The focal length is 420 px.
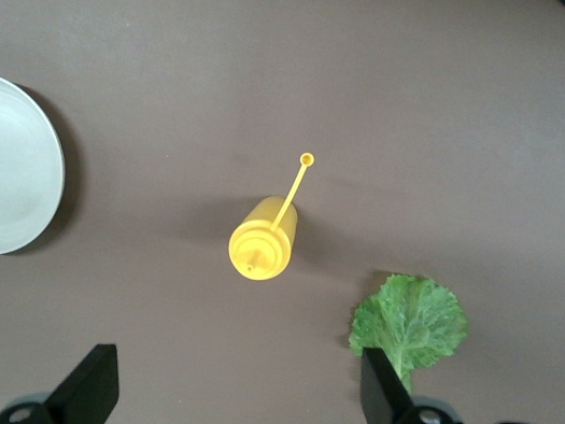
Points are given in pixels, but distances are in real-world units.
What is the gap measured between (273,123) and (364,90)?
0.320 ft

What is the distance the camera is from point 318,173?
44.1 centimetres

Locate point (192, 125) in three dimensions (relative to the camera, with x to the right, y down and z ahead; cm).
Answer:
(-9.7, -9.3, 44.1)

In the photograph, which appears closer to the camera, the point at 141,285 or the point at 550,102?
the point at 550,102

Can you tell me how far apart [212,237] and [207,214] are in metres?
0.026

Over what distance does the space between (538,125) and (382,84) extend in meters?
0.160

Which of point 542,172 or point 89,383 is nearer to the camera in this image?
point 89,383

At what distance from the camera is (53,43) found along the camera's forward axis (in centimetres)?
43.5

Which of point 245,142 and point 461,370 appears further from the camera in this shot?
point 461,370

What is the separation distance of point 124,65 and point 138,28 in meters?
0.041

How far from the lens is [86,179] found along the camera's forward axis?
459 millimetres

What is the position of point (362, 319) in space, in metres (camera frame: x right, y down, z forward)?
(0.087, 0.117, 0.461)

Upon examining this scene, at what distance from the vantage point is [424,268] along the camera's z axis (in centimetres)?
45.2

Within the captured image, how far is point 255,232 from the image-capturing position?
1.002 ft

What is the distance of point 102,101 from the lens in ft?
1.452

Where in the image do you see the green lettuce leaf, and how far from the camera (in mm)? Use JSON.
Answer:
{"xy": [409, 325], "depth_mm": 444}

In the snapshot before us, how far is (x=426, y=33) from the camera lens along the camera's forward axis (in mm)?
410

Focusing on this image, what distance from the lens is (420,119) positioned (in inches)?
16.72
